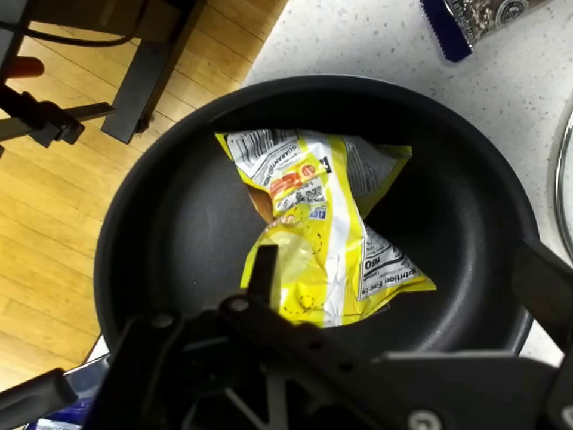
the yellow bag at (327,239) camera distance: 23.5 centimeters
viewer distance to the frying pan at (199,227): 31.5 centimeters
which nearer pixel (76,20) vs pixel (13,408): pixel (13,408)
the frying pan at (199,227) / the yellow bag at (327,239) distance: 11.6 centimeters
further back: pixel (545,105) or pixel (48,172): pixel (48,172)
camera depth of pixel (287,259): 23.9 centimeters
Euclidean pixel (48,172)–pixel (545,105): 121.8 centimeters
